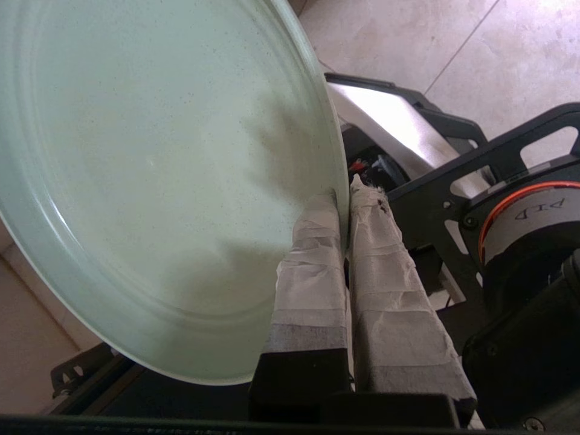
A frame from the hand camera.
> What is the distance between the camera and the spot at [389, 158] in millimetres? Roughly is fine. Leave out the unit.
726
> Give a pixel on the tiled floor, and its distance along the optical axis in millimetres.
[557, 48], 709mm
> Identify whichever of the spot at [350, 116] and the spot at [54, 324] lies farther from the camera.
spot at [54, 324]
